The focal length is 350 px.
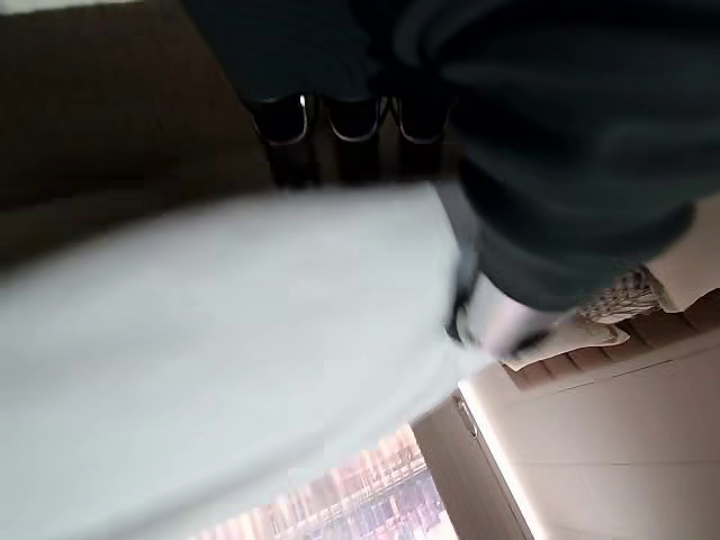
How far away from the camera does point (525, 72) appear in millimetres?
69

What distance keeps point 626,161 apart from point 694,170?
0.06m

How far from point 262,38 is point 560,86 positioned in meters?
0.07

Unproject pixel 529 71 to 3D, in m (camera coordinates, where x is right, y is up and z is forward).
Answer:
(0.031, 0.042, 0.068)

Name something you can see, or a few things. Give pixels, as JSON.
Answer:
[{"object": "white duvet", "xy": [225, 338]}]

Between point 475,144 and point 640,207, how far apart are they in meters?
0.04

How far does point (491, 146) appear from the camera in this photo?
0.09 metres

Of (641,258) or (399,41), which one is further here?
(641,258)

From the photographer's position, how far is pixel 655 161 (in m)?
0.08

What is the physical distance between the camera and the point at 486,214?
0.11m

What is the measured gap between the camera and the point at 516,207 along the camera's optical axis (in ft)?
0.33

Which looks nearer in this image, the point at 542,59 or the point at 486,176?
the point at 542,59

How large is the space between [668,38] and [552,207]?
0.04 m

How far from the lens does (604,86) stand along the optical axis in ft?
0.21

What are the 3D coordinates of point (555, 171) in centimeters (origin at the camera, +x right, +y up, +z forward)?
(4.4, 2.8, 8.3)

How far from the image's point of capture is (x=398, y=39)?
0.270 feet

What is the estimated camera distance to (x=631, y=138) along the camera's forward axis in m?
0.07

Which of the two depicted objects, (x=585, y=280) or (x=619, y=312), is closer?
(x=585, y=280)
